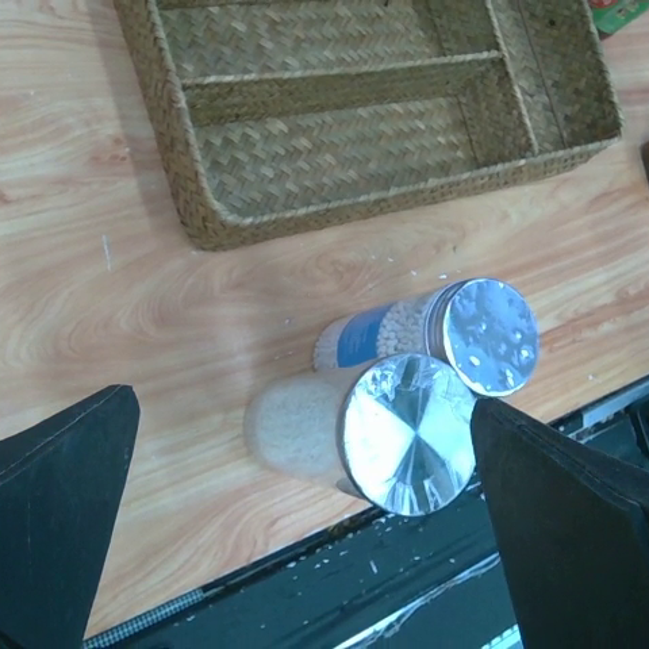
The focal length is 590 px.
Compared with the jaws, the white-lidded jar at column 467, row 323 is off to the right.
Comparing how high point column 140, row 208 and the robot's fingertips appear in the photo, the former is higher.
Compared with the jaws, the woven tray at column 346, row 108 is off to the right.
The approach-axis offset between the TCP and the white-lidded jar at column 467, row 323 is 9.4 cm.
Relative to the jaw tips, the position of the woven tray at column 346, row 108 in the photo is higher.
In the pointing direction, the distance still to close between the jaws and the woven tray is 32.3 cm.
